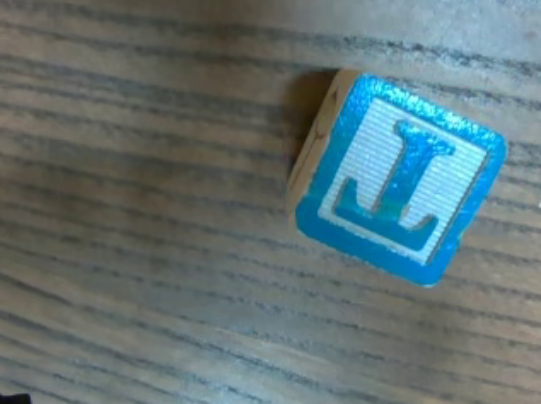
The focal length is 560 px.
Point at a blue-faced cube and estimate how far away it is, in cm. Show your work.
Location: (396, 167)
Edge pixels: (355, 256), (428, 100)
Size in pixels = √((428 - 355)² + (256 - 100)²) = 172 px
True size ≈ 2.9 cm
Distance from the camera = focal length × true size / size in pixels = 560 × 2.9 / 172 = 9.4 cm
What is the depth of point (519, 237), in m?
0.13
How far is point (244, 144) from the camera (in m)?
0.12
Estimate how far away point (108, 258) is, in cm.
13.0
